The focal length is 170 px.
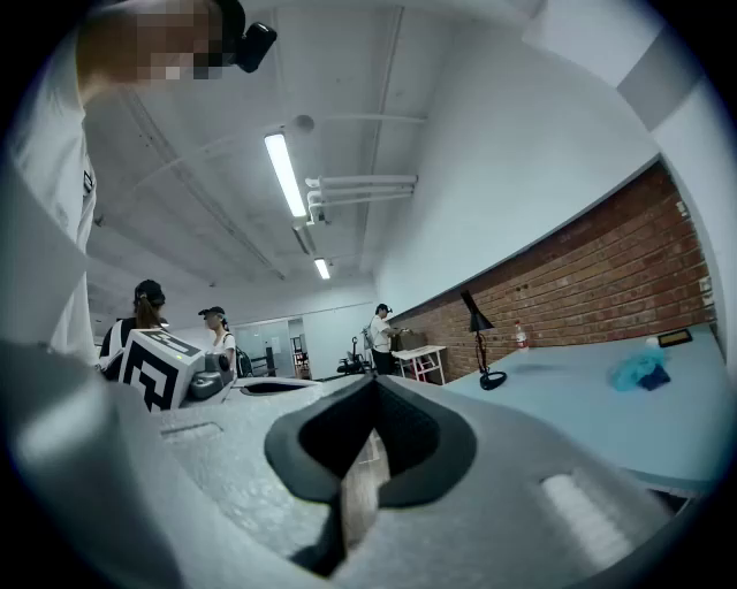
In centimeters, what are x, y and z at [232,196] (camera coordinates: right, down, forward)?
(-207.6, -142.1, 199.5)

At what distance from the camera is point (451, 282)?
1673 mm

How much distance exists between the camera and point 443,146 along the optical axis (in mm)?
1252

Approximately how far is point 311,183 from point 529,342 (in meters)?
2.465

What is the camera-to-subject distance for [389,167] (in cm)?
205.0

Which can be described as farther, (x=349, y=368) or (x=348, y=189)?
(x=349, y=368)

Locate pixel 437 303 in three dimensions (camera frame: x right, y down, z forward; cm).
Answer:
(90.0, 16.6, 228.1)

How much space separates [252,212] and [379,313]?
2.743 m

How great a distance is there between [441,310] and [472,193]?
1468 millimetres

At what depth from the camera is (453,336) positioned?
2.015 metres

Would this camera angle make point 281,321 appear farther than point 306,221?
Yes

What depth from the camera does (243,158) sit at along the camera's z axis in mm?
1542

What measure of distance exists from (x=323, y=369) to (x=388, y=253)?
152.35 inches

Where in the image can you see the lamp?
(480, 339)

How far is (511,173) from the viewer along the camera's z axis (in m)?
0.767

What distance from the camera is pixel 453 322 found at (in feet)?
6.476

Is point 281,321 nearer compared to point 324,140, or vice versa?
point 324,140

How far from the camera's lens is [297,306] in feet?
16.766
